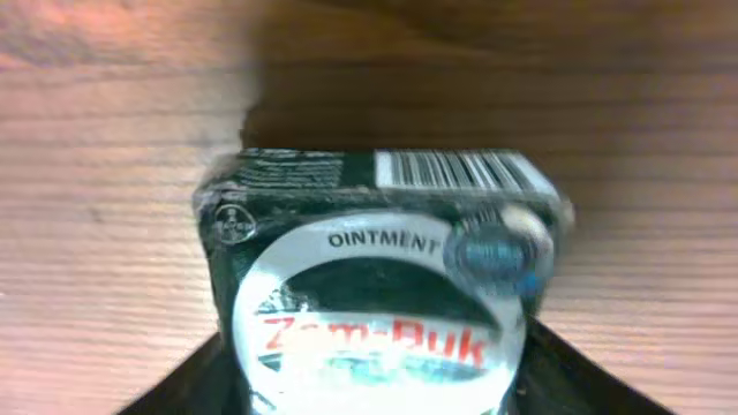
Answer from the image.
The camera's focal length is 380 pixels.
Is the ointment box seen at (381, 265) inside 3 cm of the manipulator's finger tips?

no

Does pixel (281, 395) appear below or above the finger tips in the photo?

below

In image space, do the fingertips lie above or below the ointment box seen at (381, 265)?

below

